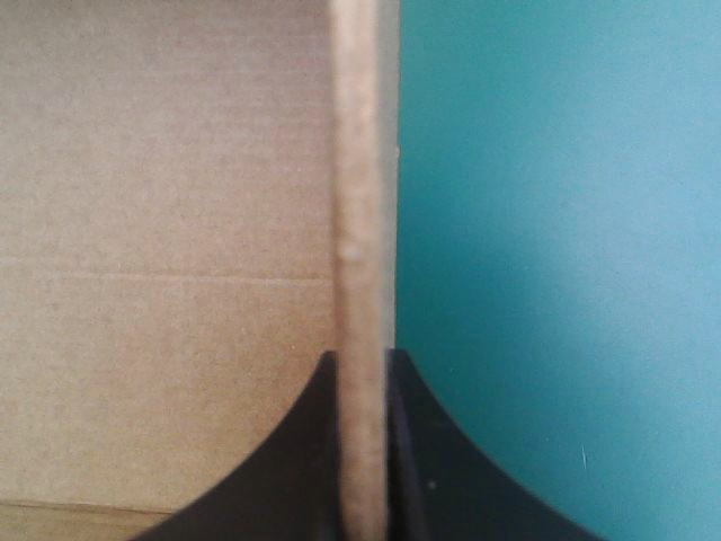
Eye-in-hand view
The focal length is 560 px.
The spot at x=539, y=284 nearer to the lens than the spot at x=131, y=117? no
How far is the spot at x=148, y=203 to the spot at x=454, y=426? 10.9 cm
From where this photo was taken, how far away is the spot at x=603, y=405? 28.7 cm
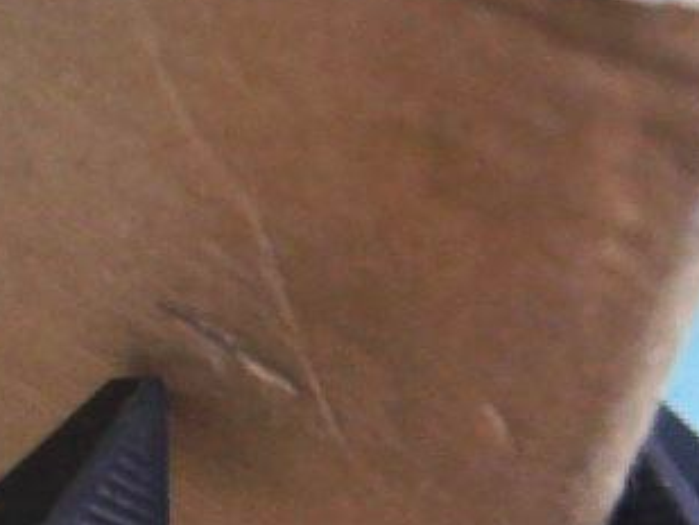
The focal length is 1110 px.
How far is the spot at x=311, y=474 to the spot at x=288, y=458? 0.3 cm
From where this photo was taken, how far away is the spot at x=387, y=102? 7.9 cm
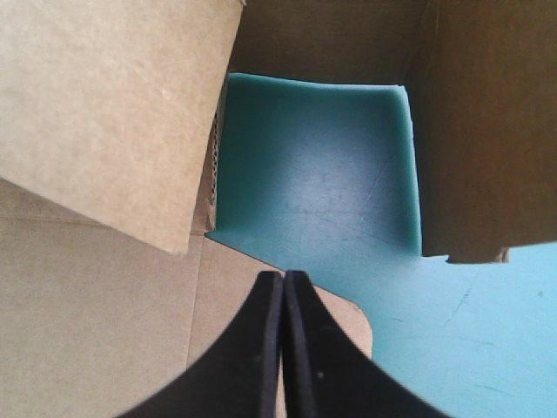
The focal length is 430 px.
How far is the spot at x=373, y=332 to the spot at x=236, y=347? 17.0 cm
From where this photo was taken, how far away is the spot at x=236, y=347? 8.1 cm
